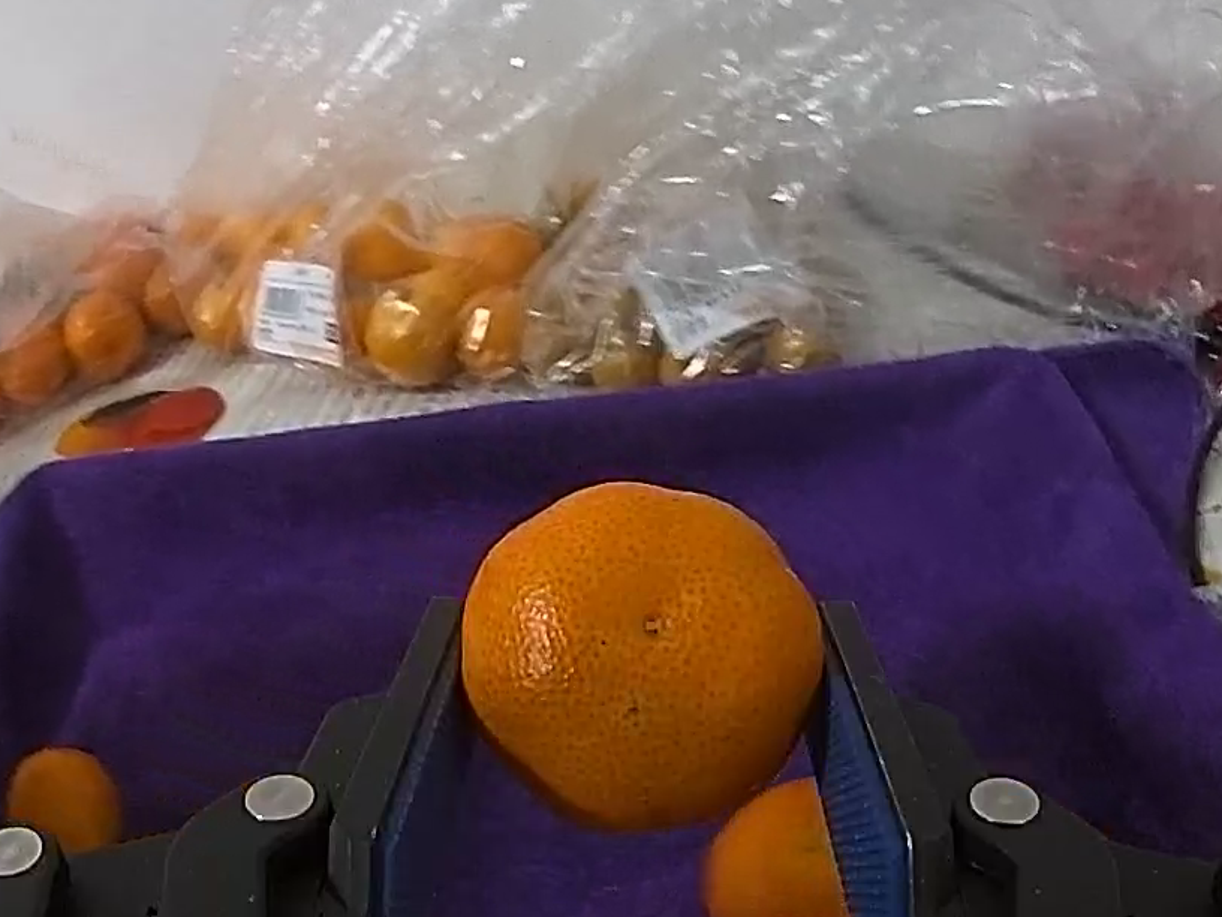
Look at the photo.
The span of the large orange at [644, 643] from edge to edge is 3.9 cm.
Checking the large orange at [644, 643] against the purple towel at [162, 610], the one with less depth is the large orange.
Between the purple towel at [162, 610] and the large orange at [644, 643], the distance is 22.1 cm.
